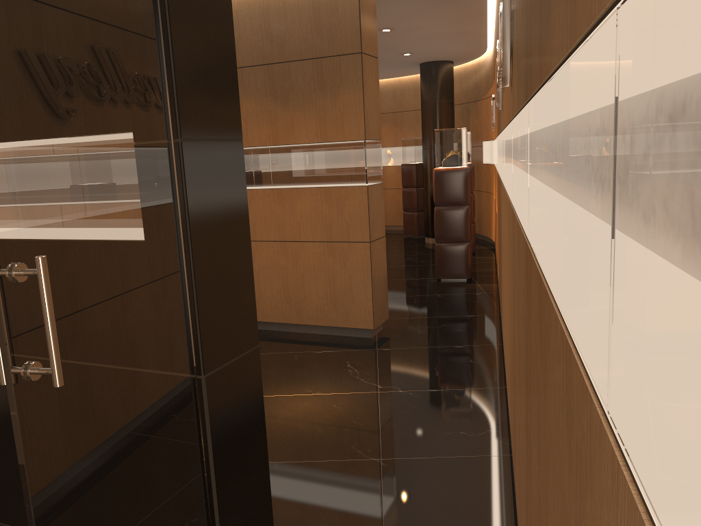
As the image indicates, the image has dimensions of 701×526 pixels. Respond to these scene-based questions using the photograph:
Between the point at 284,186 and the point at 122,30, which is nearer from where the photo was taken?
the point at 122,30

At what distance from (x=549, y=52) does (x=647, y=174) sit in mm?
740

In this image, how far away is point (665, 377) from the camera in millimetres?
415

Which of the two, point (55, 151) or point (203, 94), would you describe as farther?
point (203, 94)

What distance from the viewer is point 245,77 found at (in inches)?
227

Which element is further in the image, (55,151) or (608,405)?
(55,151)

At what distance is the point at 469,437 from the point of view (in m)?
3.69

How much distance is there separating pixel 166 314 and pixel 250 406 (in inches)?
27.3

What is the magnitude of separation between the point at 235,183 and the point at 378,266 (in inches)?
135

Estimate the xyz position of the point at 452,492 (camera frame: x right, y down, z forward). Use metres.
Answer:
(0.53, 1.18, 3.12)

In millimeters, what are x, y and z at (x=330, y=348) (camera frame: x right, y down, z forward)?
(-184, 783, 5536)

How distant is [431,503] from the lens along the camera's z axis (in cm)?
303

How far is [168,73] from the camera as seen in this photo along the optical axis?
2102 millimetres

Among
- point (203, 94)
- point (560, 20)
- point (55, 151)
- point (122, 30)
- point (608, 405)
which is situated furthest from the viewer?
point (203, 94)

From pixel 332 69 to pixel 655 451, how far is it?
5.32 meters

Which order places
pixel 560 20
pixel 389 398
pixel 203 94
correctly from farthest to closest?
pixel 389 398 > pixel 203 94 > pixel 560 20

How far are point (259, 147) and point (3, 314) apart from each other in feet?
15.2

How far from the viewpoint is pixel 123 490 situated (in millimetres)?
1830

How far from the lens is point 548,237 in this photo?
3.97ft

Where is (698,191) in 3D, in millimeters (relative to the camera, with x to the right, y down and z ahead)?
(198, -41, 346)

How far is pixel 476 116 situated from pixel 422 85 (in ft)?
3.88

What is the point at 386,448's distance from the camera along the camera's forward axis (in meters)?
3.62

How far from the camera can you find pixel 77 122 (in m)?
1.64
